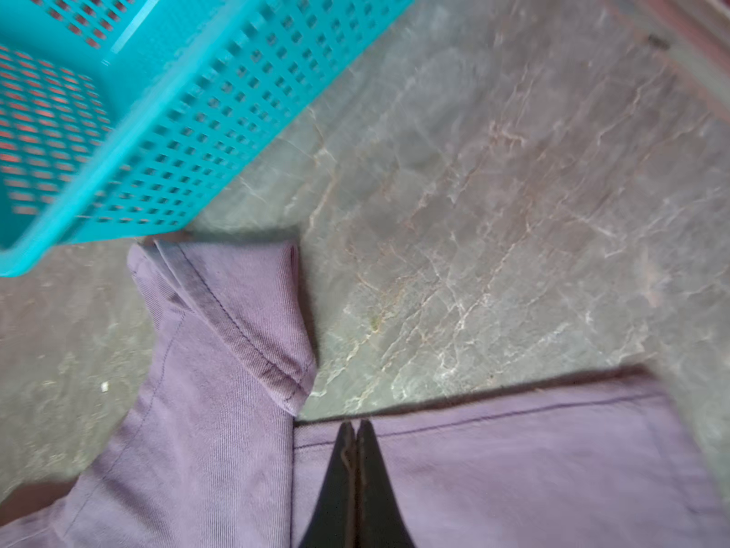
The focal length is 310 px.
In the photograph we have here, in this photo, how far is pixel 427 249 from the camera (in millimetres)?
196

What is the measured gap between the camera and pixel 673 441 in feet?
0.511

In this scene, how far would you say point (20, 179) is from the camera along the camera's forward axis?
0.617ft

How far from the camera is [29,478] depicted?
0.292 m

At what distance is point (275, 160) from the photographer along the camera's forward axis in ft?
0.763

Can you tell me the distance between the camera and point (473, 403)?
0.597ft

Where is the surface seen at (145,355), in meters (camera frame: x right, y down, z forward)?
(-0.190, 0.066, 0.258)

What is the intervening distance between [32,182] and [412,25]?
0.894 ft

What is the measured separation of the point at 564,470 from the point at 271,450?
17.9 cm

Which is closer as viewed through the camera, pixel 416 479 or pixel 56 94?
pixel 416 479

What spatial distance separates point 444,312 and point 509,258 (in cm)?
4.7

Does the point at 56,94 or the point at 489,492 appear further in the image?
the point at 56,94

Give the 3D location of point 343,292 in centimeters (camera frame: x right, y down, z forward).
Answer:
(-1.5, 1.1, 21.0)

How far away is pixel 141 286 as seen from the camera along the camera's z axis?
26.2 centimetres

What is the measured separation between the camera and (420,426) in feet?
0.621

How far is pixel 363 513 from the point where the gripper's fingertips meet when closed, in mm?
32

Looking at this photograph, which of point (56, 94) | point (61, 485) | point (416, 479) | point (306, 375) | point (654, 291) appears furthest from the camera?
point (61, 485)

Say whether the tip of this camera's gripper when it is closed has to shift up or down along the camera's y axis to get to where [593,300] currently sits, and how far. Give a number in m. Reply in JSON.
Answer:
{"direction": "up", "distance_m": 0.036}

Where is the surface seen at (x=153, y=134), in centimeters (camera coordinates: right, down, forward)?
(-10.7, -6.5, 14.9)

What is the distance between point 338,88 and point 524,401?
224 mm

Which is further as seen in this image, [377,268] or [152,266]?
[152,266]

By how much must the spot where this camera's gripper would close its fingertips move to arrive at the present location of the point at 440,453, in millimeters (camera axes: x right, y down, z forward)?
(48, 49, 89)

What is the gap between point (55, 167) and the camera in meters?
0.208

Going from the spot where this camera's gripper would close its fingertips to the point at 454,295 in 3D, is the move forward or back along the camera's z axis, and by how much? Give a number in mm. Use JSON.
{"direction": "forward", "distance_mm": 93}

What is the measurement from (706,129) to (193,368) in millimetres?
347

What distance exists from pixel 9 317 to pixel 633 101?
573 millimetres

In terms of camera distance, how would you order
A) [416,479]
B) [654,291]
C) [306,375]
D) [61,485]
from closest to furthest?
[654,291]
[416,479]
[306,375]
[61,485]
